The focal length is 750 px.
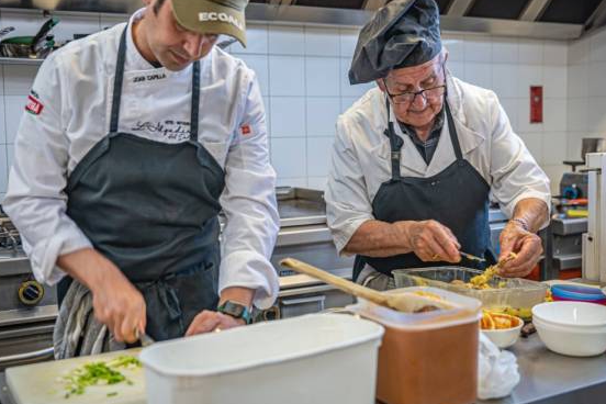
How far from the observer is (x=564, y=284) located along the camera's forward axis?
1977 millimetres

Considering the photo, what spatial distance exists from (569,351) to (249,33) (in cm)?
266

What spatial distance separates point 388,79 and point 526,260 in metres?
0.63

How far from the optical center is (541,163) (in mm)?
4896

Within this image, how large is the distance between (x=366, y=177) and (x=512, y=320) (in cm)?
81

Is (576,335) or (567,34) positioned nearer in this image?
(576,335)

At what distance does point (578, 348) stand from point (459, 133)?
89cm

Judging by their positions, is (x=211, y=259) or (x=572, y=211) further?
(x=572, y=211)

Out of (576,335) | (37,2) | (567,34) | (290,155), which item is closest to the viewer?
(576,335)

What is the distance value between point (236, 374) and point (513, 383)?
0.56 meters

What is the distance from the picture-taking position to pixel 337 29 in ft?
13.3

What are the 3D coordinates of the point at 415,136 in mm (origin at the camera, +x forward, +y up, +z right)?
(2273, 199, 343)

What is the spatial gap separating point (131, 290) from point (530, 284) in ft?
3.16

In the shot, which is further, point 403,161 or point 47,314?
point 47,314

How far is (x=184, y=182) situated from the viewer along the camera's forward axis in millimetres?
1803

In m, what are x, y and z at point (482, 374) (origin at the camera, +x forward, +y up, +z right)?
(1.32, -0.30, 0.31)

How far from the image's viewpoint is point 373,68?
6.83 ft

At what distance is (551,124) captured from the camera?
4946 mm

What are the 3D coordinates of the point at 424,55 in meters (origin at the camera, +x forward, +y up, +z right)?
(2.05, 0.40, 0.33)

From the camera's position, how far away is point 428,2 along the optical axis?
2.07 metres

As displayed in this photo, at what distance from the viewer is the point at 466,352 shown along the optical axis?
1267 mm

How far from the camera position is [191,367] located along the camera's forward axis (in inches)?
45.6

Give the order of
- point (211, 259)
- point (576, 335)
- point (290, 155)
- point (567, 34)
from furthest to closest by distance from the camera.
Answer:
point (567, 34)
point (290, 155)
point (211, 259)
point (576, 335)
